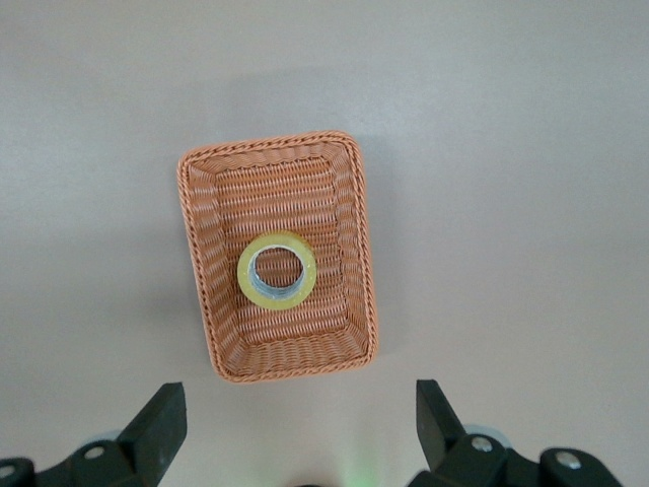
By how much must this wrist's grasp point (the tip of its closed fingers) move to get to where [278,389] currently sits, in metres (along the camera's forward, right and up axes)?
(0.465, -0.067, -0.171)

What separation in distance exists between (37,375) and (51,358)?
0.038 m

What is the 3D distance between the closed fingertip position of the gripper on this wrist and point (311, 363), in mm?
431

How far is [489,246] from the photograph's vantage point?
599mm

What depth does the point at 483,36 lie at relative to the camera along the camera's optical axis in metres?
0.540

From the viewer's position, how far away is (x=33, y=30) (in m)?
0.519

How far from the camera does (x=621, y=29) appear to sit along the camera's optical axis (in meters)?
0.543

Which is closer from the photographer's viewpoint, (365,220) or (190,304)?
(365,220)

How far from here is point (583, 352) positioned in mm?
640

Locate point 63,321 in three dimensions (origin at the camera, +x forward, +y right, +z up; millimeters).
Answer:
(594, -403, -116)

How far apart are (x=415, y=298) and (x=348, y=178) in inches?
8.71

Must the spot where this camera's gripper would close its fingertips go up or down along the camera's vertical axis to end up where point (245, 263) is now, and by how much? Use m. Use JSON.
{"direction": "up", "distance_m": 0.034}

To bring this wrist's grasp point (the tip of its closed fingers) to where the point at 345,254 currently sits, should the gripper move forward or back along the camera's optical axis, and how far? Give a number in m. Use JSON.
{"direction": "forward", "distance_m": 0.418}

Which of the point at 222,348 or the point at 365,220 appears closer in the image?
the point at 365,220

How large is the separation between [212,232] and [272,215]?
0.293 feet

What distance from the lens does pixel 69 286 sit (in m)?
0.585

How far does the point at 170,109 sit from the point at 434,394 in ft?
1.776

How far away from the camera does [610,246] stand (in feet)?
1.986

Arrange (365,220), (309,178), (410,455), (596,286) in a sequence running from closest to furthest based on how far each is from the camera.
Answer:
(365,220)
(309,178)
(596,286)
(410,455)

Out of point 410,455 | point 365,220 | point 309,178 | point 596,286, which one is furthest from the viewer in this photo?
point 410,455

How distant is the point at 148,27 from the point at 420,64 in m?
0.374

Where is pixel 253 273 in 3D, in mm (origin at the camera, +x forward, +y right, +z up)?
(579, -109, -42)

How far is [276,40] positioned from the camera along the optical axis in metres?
0.533

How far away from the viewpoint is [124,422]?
626 mm

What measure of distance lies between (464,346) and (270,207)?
0.379m

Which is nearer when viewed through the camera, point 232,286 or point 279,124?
point 279,124

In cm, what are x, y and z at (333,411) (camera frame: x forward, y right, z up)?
(64.0, 1.0, -27.2)
